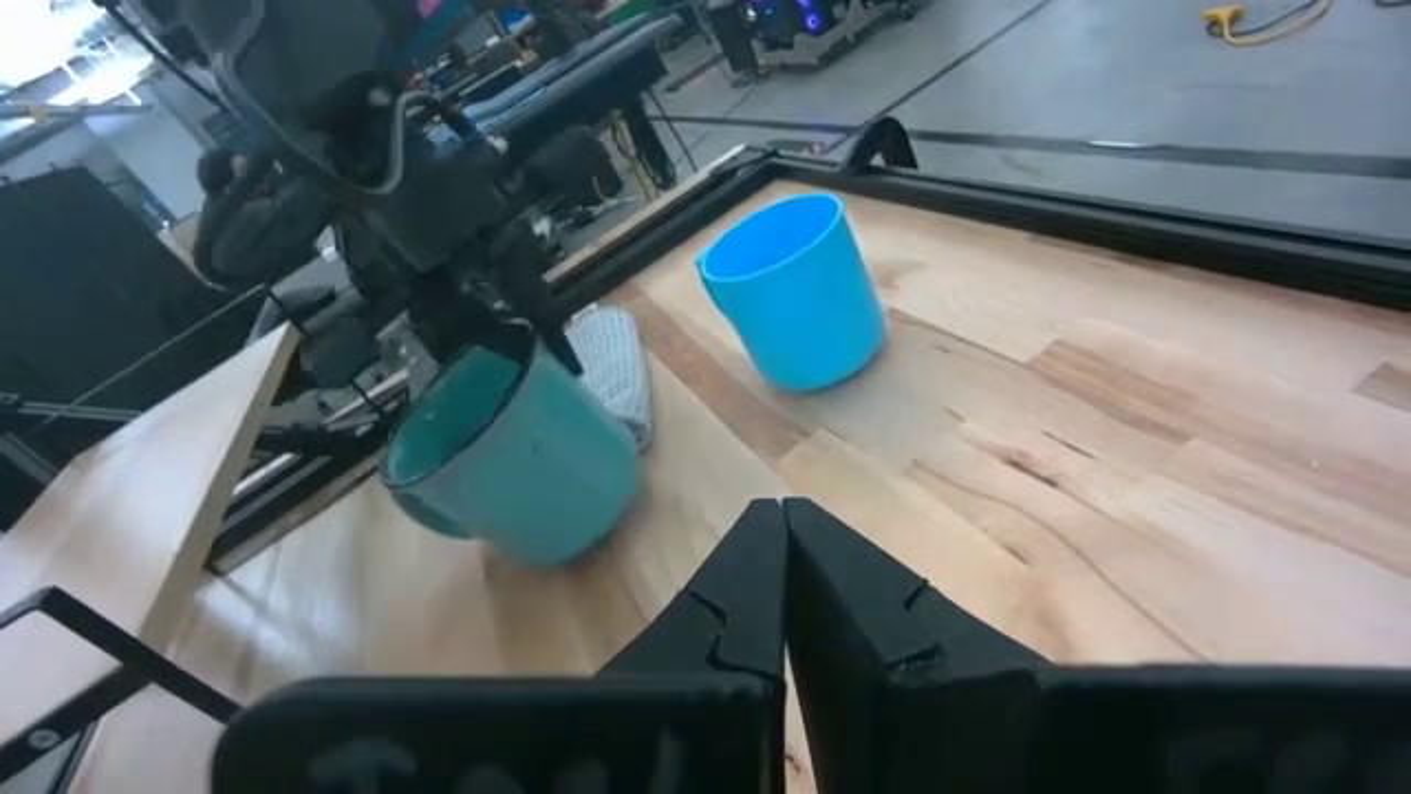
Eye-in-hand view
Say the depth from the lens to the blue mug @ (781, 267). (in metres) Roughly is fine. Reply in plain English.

The range from the camera to the blue mug @ (781, 267) is 0.37 metres.

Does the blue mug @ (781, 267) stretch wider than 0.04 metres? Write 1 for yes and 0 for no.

1

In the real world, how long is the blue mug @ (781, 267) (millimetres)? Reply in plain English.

The length of the blue mug @ (781, 267) is about 117 millimetres.

